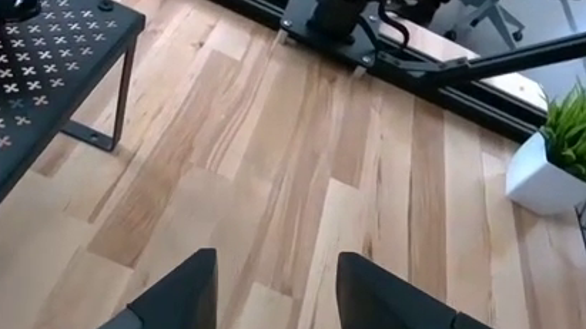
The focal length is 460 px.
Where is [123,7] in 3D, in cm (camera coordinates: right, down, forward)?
(-11.0, -10.2, 29.5)

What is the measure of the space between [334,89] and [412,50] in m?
0.159

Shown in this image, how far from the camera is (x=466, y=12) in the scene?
9.282 ft

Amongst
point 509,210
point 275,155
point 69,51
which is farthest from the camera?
point 509,210

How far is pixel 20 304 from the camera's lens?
0.281m

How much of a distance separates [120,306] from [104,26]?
18.7 cm

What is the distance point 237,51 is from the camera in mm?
543

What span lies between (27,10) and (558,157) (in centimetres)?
50.7

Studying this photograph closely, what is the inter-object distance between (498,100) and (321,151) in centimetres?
30.9

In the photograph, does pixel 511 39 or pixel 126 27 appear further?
pixel 511 39

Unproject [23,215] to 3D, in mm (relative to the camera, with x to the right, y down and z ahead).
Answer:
(-199, 37, 319)

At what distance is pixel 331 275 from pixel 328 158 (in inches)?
5.36

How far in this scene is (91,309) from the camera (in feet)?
0.976

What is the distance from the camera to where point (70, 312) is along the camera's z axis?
0.290 m

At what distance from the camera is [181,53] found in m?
0.503

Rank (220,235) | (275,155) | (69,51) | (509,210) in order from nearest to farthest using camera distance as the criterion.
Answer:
(69,51) < (220,235) < (275,155) < (509,210)

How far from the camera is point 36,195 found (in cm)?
33.3

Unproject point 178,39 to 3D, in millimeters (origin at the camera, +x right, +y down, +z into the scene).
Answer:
(-129, -140, 516)

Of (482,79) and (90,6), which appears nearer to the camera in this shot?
(90,6)

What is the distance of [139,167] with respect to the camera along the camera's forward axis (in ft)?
1.269

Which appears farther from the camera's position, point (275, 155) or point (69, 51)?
point (275, 155)

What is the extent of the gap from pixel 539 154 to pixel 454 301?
206 millimetres

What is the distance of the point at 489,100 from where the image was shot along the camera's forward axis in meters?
0.660
